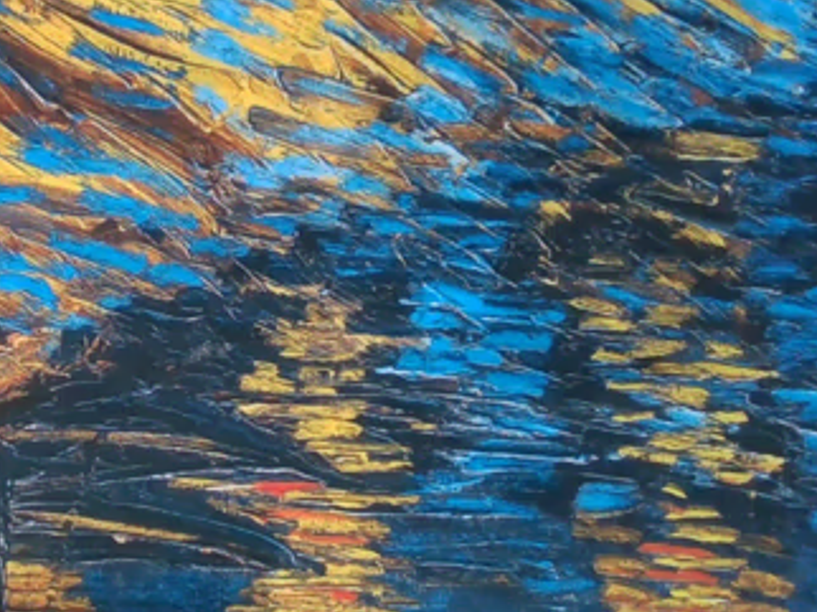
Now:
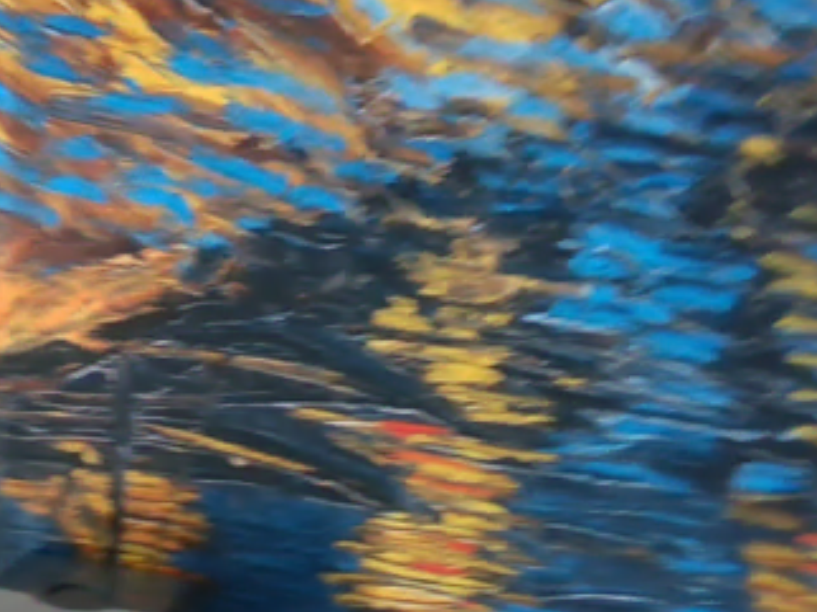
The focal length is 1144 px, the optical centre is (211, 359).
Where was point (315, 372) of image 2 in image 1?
[189, 440]
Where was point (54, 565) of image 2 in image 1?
out of view
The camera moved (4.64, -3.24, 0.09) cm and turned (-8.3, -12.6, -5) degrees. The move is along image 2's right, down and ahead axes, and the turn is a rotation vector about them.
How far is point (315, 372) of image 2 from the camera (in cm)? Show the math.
Match in image 1: (189, 440)
Lens distortion: small
With the camera's turn undone = (189, 440) rotated by (8.3, 12.6, 5) degrees = (444, 282)
Disparity in x = 444 - 315 = 129 px
Pixels from centre = 444 - 211 = 233 px
Depth = (focal length × move right - pixels from centre × move ahead) / disparity = (1144 × 4.64 - 233 × 0.09) / 129 = (5308.16 - 20.97) / 129 = 5287.19 / 129 = 41.0 cm
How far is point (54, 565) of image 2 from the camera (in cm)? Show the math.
Match in image 1: out of view, so can't triangulate
Depth by eye ≈ 43.0 cm
